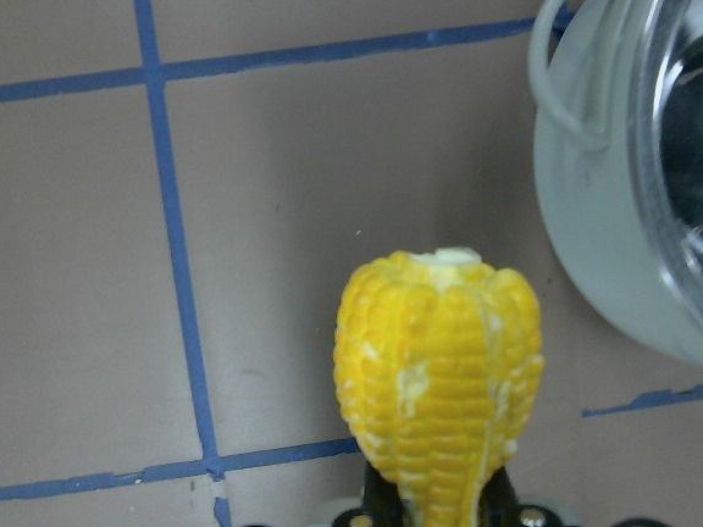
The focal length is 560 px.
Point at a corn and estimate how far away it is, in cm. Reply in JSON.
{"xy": [437, 358], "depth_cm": 12.3}
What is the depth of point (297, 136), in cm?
34.4
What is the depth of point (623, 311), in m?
0.256
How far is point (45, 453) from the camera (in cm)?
35.9
